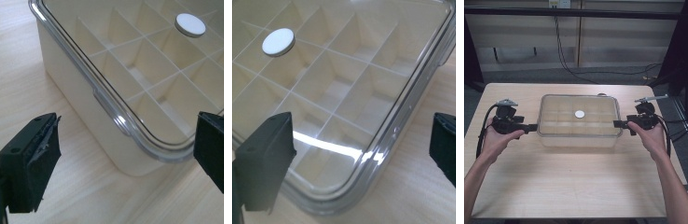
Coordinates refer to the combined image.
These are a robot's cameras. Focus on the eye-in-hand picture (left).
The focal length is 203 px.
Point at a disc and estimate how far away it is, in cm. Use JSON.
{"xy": [190, 24], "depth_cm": 22.4}
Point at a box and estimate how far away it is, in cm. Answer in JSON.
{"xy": [170, 70], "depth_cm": 24.0}
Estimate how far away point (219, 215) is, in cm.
20.4
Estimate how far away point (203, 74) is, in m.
0.27
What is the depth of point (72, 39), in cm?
16.6
